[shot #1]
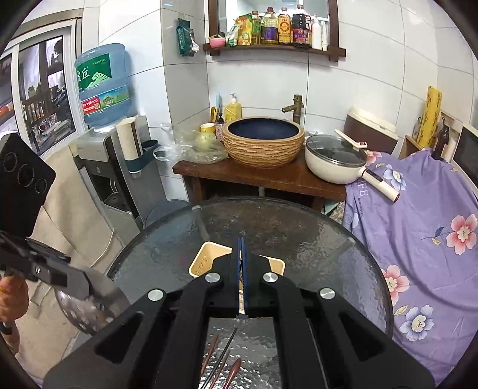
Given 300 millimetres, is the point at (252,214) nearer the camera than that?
No
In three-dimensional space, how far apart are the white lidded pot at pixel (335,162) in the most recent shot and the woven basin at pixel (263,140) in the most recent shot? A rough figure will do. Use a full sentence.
Taking depth into account, the white lidded pot at pixel (335,162) in the most recent shot and the woven basin at pixel (263,140) in the most recent shot are 289 millimetres apart.
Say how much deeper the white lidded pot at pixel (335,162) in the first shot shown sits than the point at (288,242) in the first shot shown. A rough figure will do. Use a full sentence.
The white lidded pot at pixel (335,162) in the first shot shown is more remote from the camera than the point at (288,242) in the first shot shown by 115 millimetres.
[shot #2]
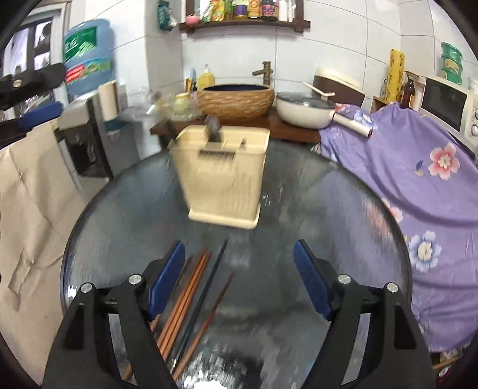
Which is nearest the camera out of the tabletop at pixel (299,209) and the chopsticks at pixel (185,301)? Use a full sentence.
Looking at the tabletop at pixel (299,209) and the chopsticks at pixel (185,301), the camera sits closer to the chopsticks.
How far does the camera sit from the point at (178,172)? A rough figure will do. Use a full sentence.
The distance from the camera to the point at (178,172) is 290 millimetres.
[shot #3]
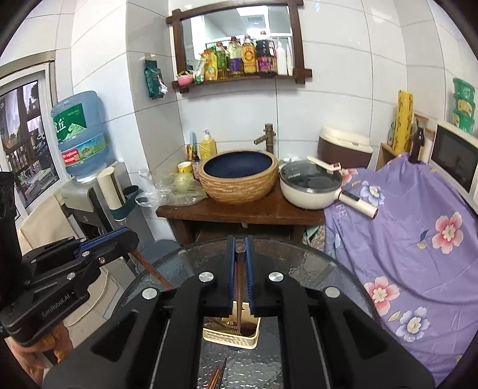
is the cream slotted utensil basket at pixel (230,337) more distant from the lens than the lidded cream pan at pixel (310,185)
No
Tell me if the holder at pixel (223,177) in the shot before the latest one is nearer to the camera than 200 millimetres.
No
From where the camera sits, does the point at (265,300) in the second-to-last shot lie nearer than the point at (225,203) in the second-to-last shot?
Yes
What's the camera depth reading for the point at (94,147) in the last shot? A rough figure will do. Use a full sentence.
The distance from the camera to the point at (94,147) in the last shot comes out to 631 millimetres.
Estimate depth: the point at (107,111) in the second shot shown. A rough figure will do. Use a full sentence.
In camera coordinates, the point at (107,111) in the second shot shown has a depth of 588 millimetres.
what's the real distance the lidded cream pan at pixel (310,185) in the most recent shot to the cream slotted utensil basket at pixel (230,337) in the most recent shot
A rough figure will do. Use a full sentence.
The straight-line distance between the lidded cream pan at pixel (310,185) in the most recent shot and the cream slotted utensil basket at pixel (230,337) in the most recent shot is 607 millimetres.
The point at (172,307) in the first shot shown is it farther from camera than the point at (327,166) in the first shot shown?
No
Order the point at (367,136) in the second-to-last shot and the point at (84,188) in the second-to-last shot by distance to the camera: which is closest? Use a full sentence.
Of the point at (367,136) in the second-to-last shot and the point at (84,188) in the second-to-last shot, the camera is closer to the point at (367,136) in the second-to-last shot.
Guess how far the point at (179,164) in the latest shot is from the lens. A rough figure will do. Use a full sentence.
The distance from the camera to the point at (179,164) in the latest shot is 1093 millimetres.
